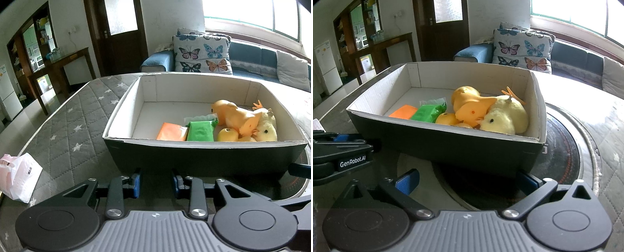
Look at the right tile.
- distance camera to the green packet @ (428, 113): 0.214 m.
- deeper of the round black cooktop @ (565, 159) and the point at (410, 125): The round black cooktop @ (565, 159).
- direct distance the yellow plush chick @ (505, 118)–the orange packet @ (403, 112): 0.166 m.
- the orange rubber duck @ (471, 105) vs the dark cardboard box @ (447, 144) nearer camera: The dark cardboard box.
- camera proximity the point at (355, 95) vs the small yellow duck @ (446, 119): The small yellow duck @ (446, 119).
